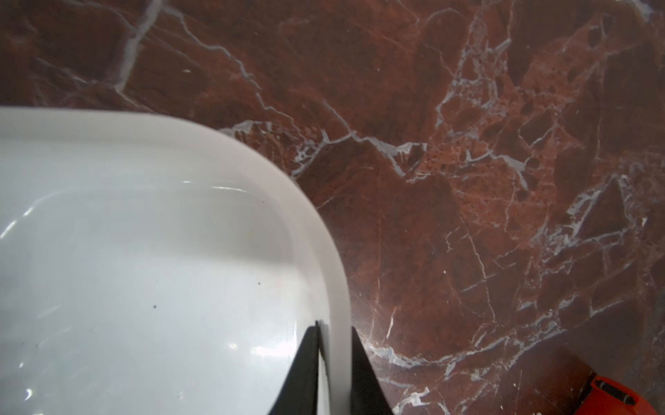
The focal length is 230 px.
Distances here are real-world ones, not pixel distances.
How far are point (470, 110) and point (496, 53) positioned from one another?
35 millimetres

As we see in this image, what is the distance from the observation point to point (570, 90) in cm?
15.1

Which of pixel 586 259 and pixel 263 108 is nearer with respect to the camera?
pixel 263 108

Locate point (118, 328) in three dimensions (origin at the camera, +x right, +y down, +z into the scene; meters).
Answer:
(-0.105, 0.057, 0.115)

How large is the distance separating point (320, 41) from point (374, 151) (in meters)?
0.061

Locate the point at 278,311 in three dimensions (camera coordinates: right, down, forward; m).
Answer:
(-0.028, 0.054, 0.126)

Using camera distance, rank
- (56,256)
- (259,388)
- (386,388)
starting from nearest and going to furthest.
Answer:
(56,256) < (259,388) < (386,388)

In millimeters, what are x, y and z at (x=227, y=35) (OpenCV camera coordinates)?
(-51, -78, 114)

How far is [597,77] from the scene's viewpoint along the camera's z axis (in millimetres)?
153

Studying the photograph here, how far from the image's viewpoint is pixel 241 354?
0.127m

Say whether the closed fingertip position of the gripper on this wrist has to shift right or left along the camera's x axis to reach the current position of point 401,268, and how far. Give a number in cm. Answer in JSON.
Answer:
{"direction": "right", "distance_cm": 4.4}

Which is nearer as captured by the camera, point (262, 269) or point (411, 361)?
point (262, 269)

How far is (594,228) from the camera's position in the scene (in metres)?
0.168

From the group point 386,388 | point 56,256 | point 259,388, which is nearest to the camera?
point 56,256

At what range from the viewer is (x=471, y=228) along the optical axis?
0.151 metres

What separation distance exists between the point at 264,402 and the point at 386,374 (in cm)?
7.7

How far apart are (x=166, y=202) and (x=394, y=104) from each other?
128 millimetres

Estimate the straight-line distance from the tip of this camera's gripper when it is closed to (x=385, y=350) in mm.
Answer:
76

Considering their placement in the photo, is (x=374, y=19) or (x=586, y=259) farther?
(x=586, y=259)

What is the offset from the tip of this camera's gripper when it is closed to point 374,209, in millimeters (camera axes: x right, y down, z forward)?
(26, -48, 43)

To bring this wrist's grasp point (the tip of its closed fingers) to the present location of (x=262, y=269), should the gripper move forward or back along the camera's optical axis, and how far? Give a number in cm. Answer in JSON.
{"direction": "forward", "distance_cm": 2.7}

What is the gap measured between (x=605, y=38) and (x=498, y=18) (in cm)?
8.0

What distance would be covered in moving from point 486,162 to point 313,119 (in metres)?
0.111

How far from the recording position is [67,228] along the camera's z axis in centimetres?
10.5

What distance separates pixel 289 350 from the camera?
0.426 feet

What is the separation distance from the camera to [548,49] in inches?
5.68

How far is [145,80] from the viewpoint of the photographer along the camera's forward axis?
11.0cm
